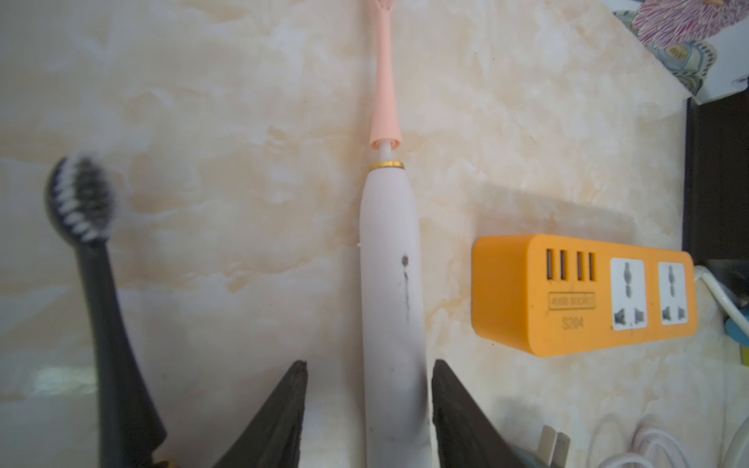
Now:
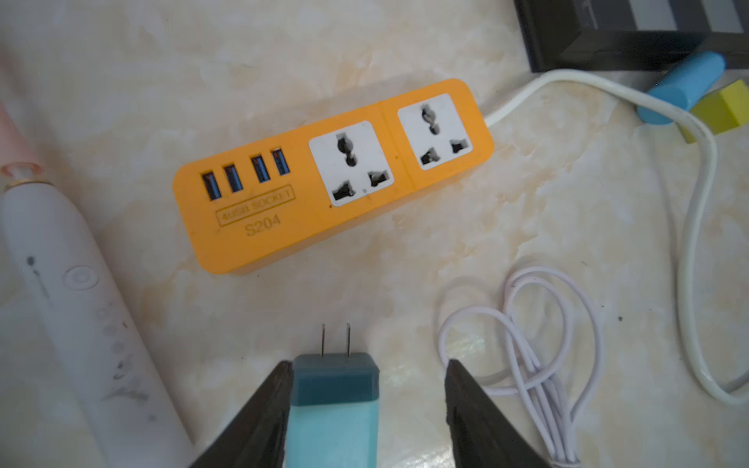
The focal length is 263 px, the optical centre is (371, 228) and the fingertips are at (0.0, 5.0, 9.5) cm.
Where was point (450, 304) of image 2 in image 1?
[602, 436]
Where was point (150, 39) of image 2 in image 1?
[478, 69]
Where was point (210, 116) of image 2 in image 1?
[502, 171]
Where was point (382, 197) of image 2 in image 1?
[638, 336]
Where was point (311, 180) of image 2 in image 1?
[606, 296]
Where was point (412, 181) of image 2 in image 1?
[655, 331]
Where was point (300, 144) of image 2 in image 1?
[606, 259]
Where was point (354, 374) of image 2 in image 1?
out of view
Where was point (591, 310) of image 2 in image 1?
out of view
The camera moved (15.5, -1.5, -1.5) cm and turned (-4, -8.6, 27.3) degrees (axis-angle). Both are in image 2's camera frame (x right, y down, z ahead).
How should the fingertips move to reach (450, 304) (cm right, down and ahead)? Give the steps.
In image 1: (602, 436)
Lens distortion: small
With the camera's turn undone = (602, 436) rotated by (4, 8.6, -27.3) degrees = (752, 289)
Disparity in x = 752 - 450 = 302 px
Pixels from centre = 752 - 371 = 381 px
Depth = (focal length * move right - pixels from centre * move ahead) / disparity = (263 * 15.5 - 381 * (-1.5)) / 302 = (4076.5 - (-571.5)) / 302 = 4648 / 302 = 15.4 cm
Right of the camera ≈ 4.6 cm
Down from the camera ≈ 4.2 cm
From the fingertips = (right, down, depth) - fingertips = (4.6, 4.2, 15.4) - (0.0, 5.0, 9.5) = (4.6, -0.8, 5.9) cm
Would the fingertips close on that exact spot? no
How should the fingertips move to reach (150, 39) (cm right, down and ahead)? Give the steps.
In image 1: (478, 69)
Lens distortion: small
With the camera's turn undone = (478, 69) rotated by (4, 8.6, -27.3) degrees = (431, -11)
Disparity in x = 431 - 150 = 281 px
Pixels from centre = 431 - 371 = 60 px
Depth = (focal length * move right - pixels from centre * move ahead) / disparity = (263 * 15.5 - 60 * (-1.5)) / 281 = (4076.5 - (-90)) / 281 = 4166.5 / 281 = 14.8 cm
Right of the camera ≈ -12.4 cm
Down from the camera ≈ -9.9 cm
From the fingertips = (right, down, depth) - fingertips = (-12.4, -9.9, 14.8) - (0.0, 5.0, 9.5) = (-12.4, -14.9, 5.3) cm
Would the fingertips close on that exact spot? no
